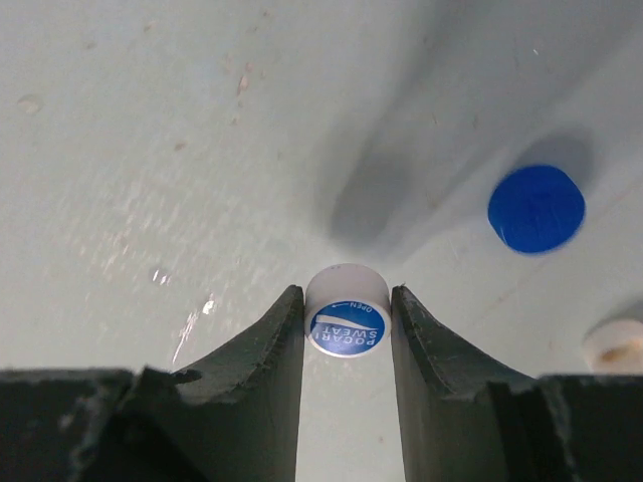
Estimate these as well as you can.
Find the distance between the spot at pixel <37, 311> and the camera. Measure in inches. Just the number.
7.2
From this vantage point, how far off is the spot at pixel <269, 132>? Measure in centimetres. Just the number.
13.8
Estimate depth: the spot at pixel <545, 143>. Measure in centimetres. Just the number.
13.7
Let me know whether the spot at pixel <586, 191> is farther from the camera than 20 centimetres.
no
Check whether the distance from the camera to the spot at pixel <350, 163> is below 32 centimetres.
yes
